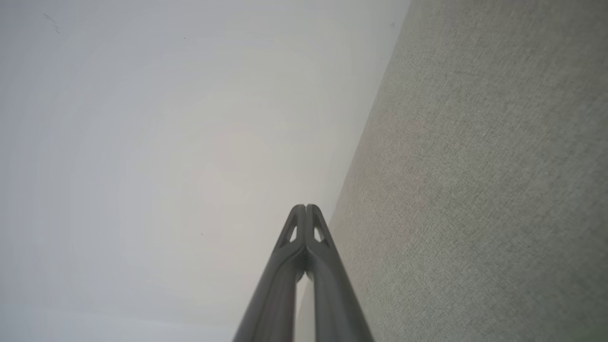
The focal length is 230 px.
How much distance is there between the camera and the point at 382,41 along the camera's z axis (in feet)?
1.643

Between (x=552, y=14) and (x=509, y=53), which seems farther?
(x=509, y=53)

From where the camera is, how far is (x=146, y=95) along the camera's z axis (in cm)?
48.5

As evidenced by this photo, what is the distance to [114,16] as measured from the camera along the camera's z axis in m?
0.420

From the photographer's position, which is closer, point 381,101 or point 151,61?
point 381,101

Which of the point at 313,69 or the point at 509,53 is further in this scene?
the point at 313,69

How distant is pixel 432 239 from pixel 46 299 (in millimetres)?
1114

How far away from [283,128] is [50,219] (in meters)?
0.657

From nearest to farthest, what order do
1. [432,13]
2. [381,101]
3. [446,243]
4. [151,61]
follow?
1. [446,243]
2. [432,13]
3. [381,101]
4. [151,61]

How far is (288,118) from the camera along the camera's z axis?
52.9cm

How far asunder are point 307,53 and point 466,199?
430 millimetres

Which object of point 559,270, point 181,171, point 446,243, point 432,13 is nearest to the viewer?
point 559,270

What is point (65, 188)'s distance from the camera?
0.551 metres

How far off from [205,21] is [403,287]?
533mm

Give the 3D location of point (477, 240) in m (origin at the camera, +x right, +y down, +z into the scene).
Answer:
(0.112, 0.045, 0.147)

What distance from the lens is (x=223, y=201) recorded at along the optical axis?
60.5 centimetres

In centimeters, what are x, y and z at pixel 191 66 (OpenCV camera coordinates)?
(-22.5, -21.0, 47.0)

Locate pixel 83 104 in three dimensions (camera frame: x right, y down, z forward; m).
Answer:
(-0.463, -0.140, 0.476)

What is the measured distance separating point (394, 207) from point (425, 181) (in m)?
0.052

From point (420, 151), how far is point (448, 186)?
50 millimetres

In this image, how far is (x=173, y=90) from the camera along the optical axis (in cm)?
48.7

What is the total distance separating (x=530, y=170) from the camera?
0.122 meters

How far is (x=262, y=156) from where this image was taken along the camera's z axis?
55.8cm
